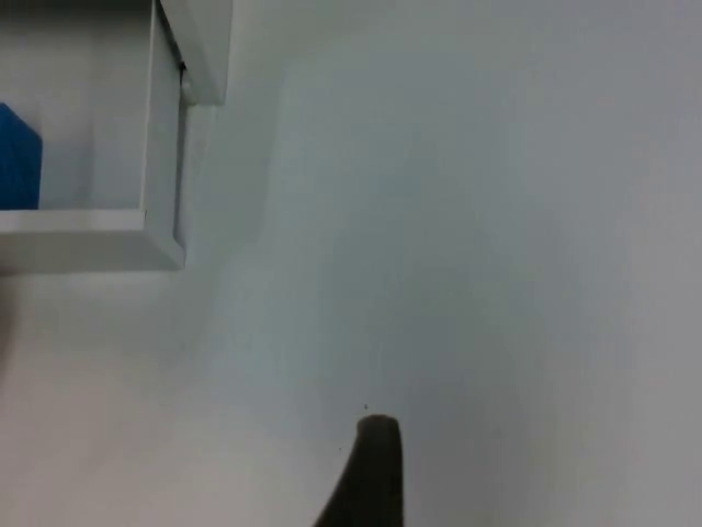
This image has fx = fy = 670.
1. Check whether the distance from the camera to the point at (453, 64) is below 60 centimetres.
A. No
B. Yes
B
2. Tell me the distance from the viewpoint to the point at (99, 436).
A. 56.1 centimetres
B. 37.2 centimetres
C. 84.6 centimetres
B
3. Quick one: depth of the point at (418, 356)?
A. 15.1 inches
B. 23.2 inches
A
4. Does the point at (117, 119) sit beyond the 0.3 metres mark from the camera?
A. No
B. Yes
B
